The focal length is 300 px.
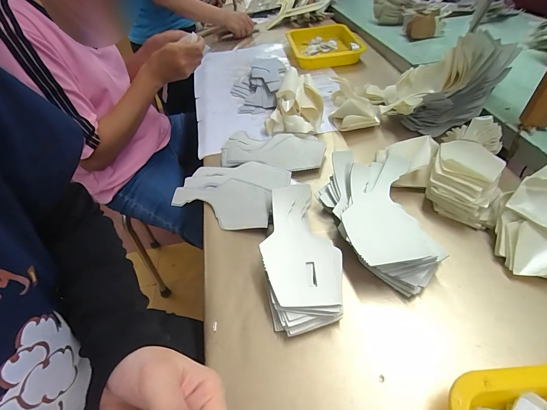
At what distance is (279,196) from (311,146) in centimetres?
16.4

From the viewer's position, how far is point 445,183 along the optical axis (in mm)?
419

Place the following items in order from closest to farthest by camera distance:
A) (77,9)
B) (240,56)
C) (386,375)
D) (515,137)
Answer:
(386,375)
(515,137)
(77,9)
(240,56)

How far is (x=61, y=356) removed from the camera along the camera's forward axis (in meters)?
0.24

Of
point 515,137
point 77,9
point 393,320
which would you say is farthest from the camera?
point 77,9

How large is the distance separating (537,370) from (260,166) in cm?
43.7

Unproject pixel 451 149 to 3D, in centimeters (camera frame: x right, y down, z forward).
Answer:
(28.1, -8.8, 46.6)

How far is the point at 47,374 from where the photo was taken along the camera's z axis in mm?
229

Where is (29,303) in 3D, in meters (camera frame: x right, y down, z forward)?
(-0.178, 0.072, 0.215)

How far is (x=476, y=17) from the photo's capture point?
55.5 centimetres

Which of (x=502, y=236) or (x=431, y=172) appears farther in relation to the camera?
(x=431, y=172)

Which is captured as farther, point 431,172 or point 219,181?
point 219,181

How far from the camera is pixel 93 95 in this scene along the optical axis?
2.094 ft

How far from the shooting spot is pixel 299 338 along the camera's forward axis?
1.126 feet

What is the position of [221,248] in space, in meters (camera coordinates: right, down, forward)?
(-0.079, 0.066, 0.447)

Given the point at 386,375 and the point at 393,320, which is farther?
the point at 393,320

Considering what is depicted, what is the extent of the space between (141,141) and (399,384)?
0.75m

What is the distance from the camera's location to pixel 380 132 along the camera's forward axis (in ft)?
1.93

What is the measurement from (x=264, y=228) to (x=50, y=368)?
0.29 meters

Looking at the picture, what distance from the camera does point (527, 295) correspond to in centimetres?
35.0

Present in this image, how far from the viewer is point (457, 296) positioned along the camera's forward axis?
36.1cm

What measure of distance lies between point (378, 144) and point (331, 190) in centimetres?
18.5

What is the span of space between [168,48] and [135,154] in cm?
27.2
